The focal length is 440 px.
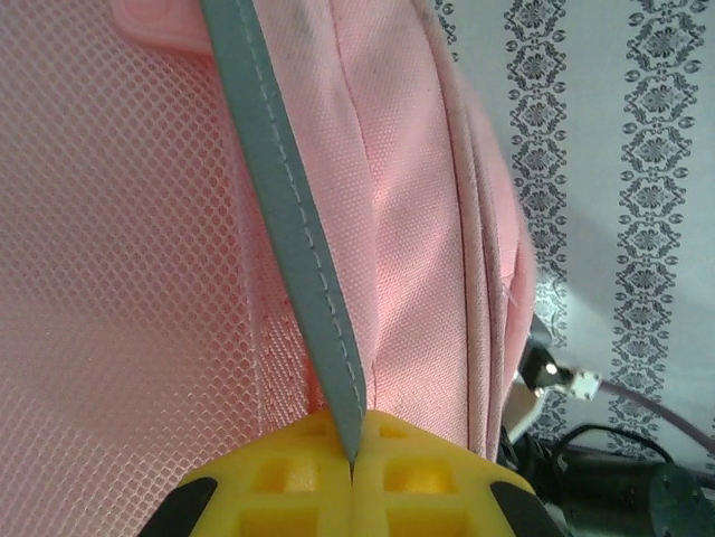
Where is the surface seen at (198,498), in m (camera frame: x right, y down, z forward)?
(-0.020, 0.030, 0.059)

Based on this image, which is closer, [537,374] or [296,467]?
[296,467]

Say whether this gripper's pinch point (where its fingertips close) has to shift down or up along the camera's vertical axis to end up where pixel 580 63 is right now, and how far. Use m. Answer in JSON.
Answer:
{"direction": "up", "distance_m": 0.289}

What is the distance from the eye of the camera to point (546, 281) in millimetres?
672

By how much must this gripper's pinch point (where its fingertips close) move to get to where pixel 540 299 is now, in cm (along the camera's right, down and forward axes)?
(29.9, 0.8, 59.7)

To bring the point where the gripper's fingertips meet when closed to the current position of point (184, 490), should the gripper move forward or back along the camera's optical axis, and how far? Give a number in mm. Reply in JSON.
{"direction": "back", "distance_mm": 33}

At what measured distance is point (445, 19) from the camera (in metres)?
0.580

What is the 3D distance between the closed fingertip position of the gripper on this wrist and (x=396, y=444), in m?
0.021

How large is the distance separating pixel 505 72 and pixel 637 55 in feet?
0.483

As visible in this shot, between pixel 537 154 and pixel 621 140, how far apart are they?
0.099 metres

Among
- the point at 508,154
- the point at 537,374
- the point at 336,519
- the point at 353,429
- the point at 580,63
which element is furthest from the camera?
the point at 508,154

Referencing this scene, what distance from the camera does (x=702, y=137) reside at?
0.505 metres

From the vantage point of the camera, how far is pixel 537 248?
657 millimetres

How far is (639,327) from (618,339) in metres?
0.036

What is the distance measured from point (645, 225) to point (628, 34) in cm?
23.5

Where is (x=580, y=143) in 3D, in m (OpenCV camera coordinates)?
(0.300, -0.167, 0.568)

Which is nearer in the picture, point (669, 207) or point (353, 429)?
point (353, 429)

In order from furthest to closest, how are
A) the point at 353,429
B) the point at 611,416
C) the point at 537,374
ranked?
the point at 611,416 > the point at 537,374 > the point at 353,429

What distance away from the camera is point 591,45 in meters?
0.517

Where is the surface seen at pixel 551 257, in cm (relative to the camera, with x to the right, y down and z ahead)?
(30.1, -2.1, 65.4)

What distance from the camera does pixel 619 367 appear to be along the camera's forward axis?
0.677 meters

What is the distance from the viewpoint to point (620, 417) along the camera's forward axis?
0.691 meters

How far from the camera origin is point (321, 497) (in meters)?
0.060

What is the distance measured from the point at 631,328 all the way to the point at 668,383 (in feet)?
0.349

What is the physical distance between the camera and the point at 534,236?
2.137 feet

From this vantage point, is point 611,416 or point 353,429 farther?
point 611,416

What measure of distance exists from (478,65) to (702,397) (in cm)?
57.8
